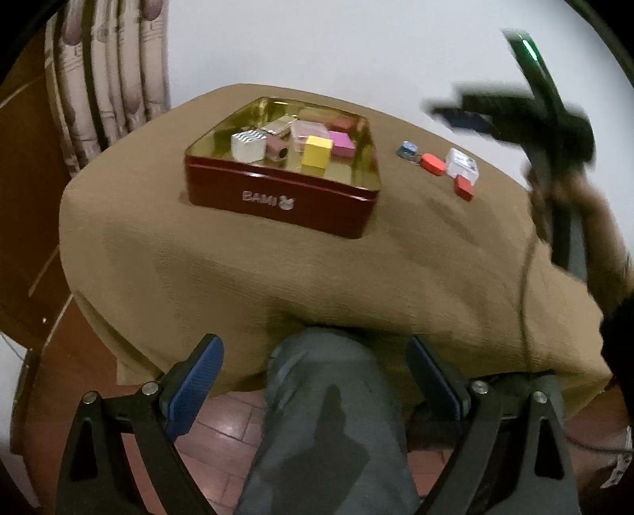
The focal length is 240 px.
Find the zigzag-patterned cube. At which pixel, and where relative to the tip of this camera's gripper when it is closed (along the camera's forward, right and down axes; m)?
[248, 145], offset (0.109, -0.074, -0.170)

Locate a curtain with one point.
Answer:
(107,79)

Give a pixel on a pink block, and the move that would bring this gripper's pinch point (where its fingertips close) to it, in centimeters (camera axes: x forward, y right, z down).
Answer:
(342, 144), offset (17.2, 3.7, -20.3)

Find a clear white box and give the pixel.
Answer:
[462,161]

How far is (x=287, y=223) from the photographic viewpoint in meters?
0.208

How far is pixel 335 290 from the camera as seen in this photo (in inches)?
7.20

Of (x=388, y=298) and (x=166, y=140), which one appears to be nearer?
(x=388, y=298)

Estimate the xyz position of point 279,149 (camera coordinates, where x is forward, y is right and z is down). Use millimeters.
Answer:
(255, -41, -135)

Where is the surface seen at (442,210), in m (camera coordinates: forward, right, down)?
(0.285, 0.169, -0.074)

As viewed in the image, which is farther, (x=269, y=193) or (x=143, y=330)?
(x=143, y=330)

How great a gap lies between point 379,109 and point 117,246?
25.32 inches

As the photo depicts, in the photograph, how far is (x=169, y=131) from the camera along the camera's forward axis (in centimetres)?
29.4

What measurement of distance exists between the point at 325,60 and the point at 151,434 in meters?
0.700

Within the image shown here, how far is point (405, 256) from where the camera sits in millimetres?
218

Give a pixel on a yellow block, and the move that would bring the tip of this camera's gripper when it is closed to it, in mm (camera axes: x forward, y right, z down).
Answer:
[316,155], offset (133, 2, -165)

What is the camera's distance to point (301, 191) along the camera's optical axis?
0.590ft

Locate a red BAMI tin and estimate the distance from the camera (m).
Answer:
(277,198), 0.188 m

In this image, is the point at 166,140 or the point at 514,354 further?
the point at 166,140

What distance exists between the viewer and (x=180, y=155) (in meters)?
0.252

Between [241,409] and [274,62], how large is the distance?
0.927 metres

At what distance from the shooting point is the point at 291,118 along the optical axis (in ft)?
1.065

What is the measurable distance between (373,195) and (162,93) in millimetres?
829

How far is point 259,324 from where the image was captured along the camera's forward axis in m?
0.207
